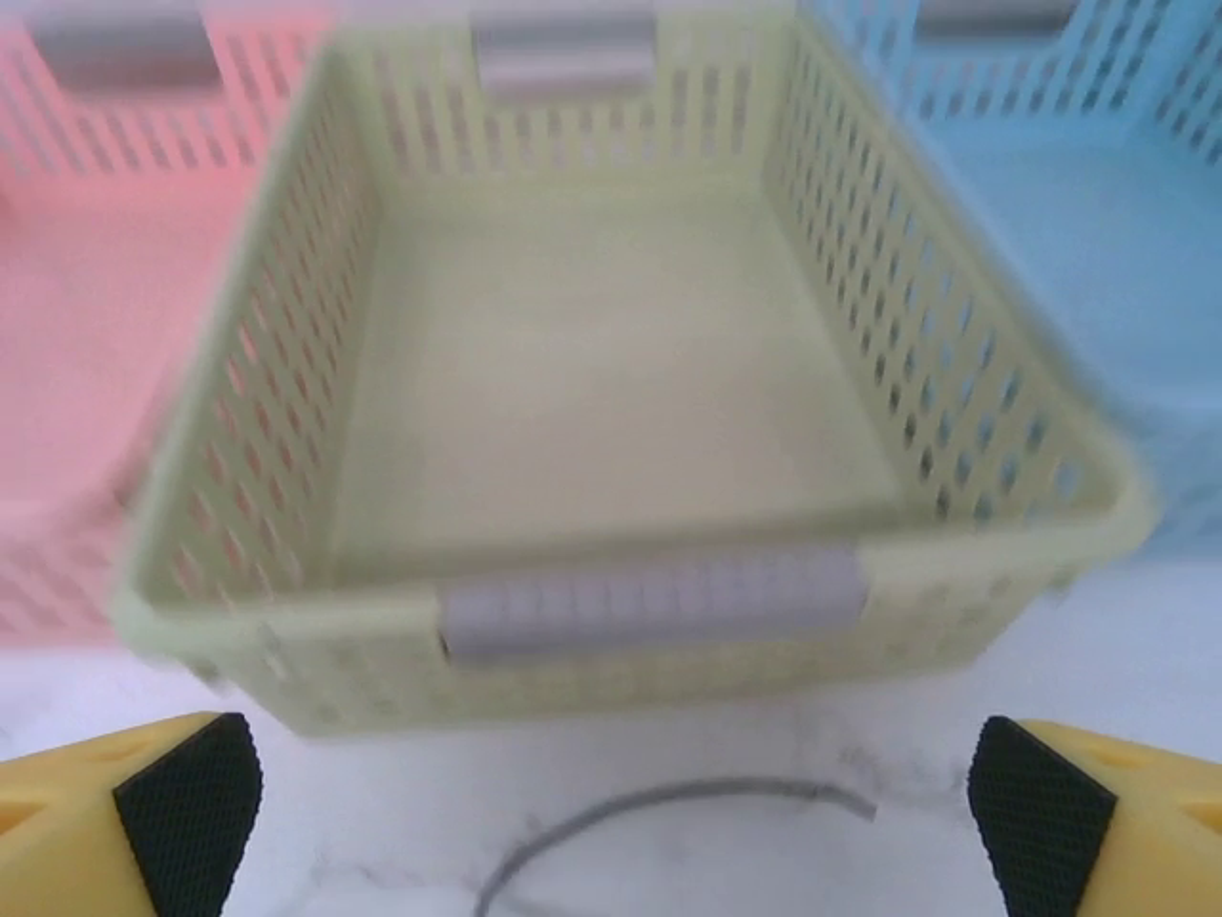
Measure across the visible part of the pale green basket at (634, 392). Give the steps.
Physical span ≈ 20.5 cm
Opposite edges: (190, 389), (1031, 341)
Span in pixels = √((1031 − 190)² + (389 − 341)²) = 842 px
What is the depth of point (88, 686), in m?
0.221
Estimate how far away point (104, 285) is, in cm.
34.2
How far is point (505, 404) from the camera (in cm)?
28.8
